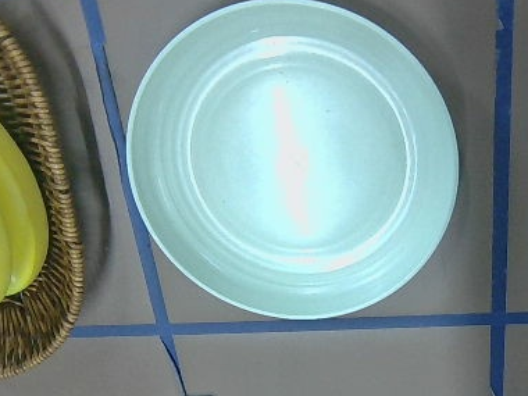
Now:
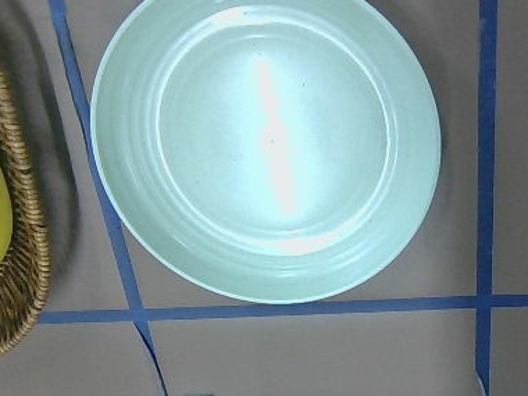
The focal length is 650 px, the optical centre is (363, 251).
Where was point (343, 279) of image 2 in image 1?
[363, 296]
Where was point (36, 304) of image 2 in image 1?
[69, 318]
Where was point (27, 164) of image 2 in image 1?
[65, 185]
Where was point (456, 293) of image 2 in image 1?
[471, 311]
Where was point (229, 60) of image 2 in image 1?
[258, 87]
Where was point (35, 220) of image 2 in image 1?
[71, 237]
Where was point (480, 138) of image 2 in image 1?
[495, 161]
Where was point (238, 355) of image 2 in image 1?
[259, 368]
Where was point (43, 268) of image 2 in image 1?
[77, 284]
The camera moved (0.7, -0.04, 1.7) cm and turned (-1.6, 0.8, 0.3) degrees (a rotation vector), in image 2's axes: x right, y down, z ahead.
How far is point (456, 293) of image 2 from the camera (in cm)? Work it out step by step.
Match in image 1: (471, 311)
Lens distortion: small
Corrected for the turn = (471, 311) rotated by (1.6, -0.8, -0.3) degrees = (462, 292)
Disparity in x = 462 − 456 = 6 px, too small to triangulate
Depth by eye ≈ 42.9 cm
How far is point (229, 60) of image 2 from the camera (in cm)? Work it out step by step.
Match in image 1: (258, 87)
Lens distortion: small
Corrected for the turn = (258, 87) rotated by (1.6, -0.8, -0.3) degrees = (247, 68)
Disparity in x = 247 − 229 = 18 px
Pixels from centre = 247 − 363 = -116 px
Depth = (focal length × move right − pixels from centre × move ahead) / disparity = (650 × 0.7 − (-116) × 1.7) / 18 = (455 − (-197.2)) / 18 = 652.2 / 18 = 36.2 cm
